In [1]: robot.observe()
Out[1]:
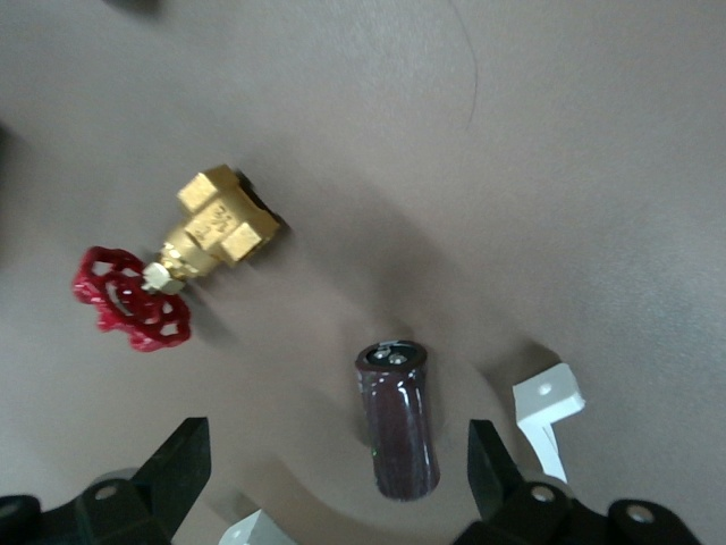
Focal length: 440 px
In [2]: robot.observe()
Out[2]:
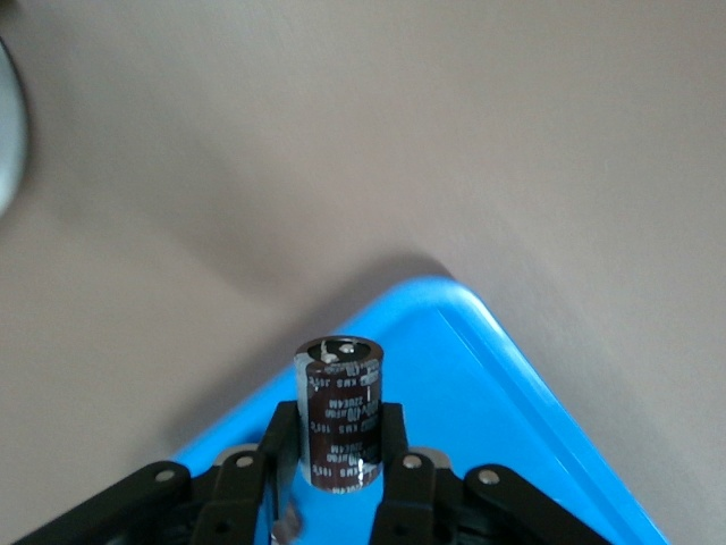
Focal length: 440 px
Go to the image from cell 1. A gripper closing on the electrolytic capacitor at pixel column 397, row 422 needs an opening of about 2.5 centimeters.
